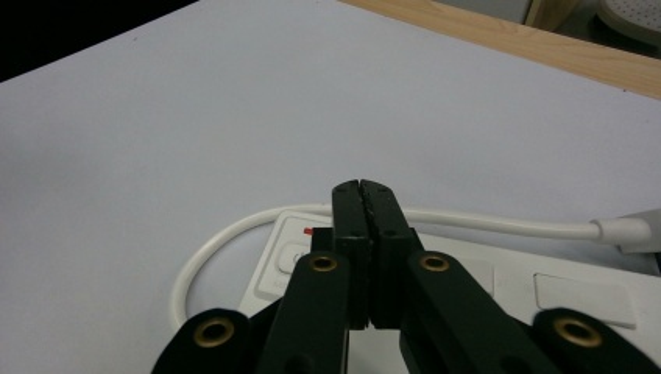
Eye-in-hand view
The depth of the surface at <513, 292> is 12.1 cm.
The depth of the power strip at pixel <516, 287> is 12.2 cm.
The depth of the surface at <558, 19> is 138.3 cm.
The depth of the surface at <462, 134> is 21.2 cm.
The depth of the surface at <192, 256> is 17.2 cm.
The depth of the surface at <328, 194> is 19.0 cm.
